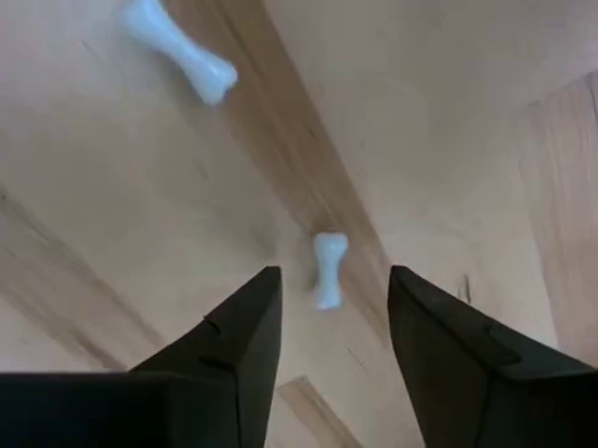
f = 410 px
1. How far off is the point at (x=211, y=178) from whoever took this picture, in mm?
about 102 mm
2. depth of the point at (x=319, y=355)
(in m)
about 0.138 m
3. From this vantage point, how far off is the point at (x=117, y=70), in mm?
about 87 mm
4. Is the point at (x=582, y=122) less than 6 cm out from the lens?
no
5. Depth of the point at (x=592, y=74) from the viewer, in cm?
about 10.2 cm
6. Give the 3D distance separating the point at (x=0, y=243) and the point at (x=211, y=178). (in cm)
about 5.6 cm
